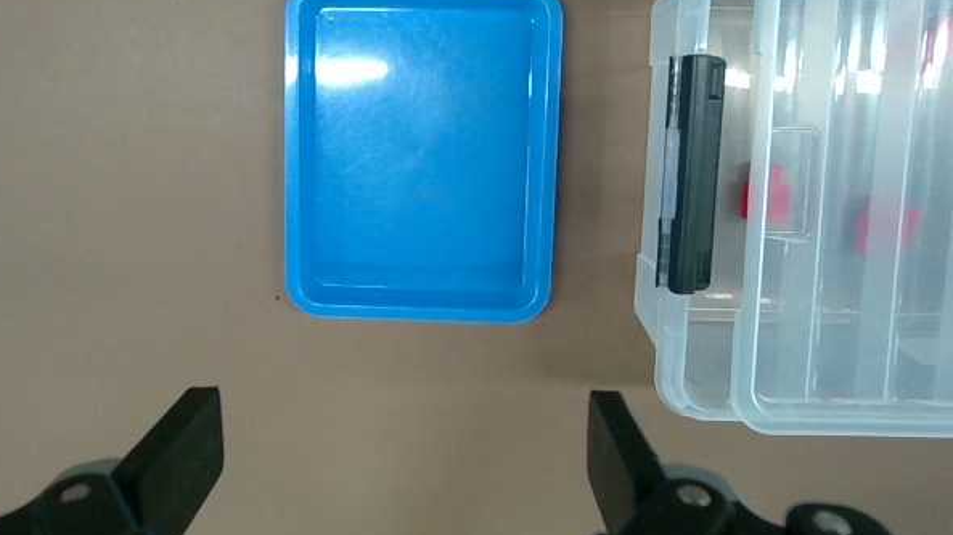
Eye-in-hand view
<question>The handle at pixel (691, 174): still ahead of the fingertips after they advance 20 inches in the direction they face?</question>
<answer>No.</answer>
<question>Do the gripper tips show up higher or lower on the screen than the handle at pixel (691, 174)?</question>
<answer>Lower.</answer>
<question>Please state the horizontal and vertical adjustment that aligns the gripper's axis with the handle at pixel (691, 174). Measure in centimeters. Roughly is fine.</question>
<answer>Right: 19 centimeters, then up: 5 centimeters.</answer>
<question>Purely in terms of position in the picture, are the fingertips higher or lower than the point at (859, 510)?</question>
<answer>Higher.</answer>
